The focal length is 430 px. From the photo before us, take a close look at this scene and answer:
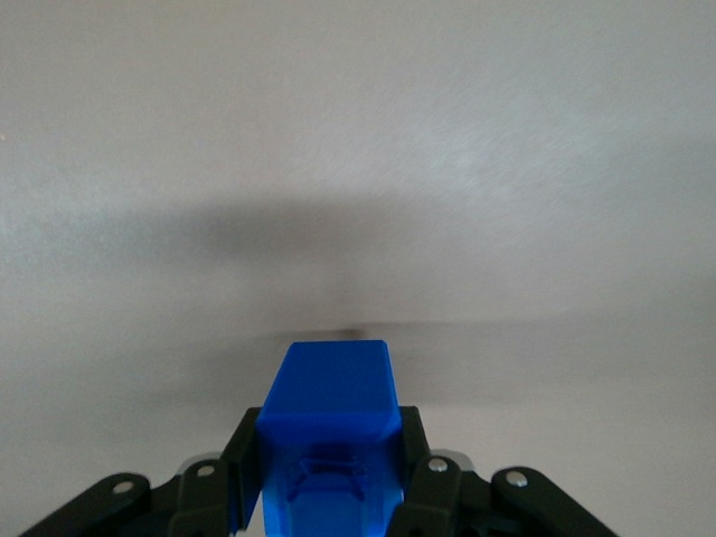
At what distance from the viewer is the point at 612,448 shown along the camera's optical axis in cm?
23.6

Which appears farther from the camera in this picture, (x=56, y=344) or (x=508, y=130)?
(x=56, y=344)

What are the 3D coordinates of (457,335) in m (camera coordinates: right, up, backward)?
(0.049, -0.035, -0.227)

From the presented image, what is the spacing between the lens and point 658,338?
225 millimetres

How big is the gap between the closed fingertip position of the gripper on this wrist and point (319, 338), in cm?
7.7

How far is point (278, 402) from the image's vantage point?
14.3 cm

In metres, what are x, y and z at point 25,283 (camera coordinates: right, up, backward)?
(-0.180, -0.008, -0.227)

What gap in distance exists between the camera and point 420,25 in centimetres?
20.3

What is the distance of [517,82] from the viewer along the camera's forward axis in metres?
0.21

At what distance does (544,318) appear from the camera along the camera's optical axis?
22.5 cm

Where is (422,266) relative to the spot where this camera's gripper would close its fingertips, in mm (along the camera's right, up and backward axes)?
(40, 55, -67)

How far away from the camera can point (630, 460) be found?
237mm

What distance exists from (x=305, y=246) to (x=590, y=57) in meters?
0.17

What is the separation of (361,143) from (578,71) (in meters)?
0.11

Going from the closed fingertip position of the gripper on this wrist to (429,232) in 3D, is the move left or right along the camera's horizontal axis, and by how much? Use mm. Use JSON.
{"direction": "right", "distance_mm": 43}

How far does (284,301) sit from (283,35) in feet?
0.43

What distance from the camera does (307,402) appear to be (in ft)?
0.47

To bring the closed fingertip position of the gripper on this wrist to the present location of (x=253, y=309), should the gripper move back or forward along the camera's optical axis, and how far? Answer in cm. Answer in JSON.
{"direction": "forward", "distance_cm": 7.2}

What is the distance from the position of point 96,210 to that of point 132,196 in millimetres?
21

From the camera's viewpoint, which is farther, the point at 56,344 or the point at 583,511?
the point at 56,344

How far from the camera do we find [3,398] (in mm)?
238

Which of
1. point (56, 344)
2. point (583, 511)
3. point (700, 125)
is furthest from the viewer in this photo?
point (56, 344)

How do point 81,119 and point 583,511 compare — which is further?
point 81,119

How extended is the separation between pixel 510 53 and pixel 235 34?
0.13m

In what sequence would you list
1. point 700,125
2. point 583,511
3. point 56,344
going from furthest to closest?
point 56,344 → point 700,125 → point 583,511

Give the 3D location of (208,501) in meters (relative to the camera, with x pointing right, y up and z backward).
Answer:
(-0.034, -0.052, -0.095)

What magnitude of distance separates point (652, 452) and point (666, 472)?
0.58 inches
